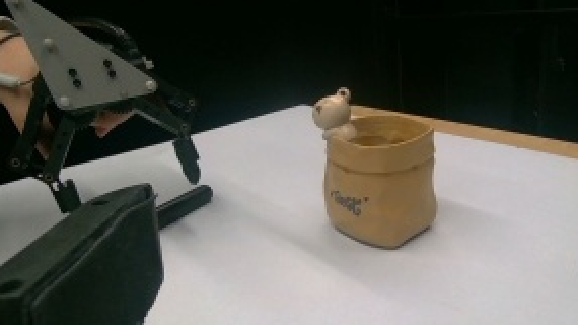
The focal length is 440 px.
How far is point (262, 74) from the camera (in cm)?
136.9
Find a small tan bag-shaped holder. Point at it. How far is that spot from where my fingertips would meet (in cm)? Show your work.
Where the fingertips would meet: pixel (364, 194), depth ≈ 11.2 cm
Small tan bag-shaped holder: pixel (380, 167), depth ≈ 28.7 cm
Forward = object depth - fingertip depth = 28.7 - 11.2 = 17.5 cm
Right of the fingertips ≈ 2.4 cm
Down from the fingertips ≈ -0.7 cm
Distance = sqrt(forward^2 + right^2 + down^2) = sqrt(17.5^2 + 2.4^2 + (-0.7)^2) = 17.7 cm
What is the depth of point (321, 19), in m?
1.48
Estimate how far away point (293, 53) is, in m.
1.43
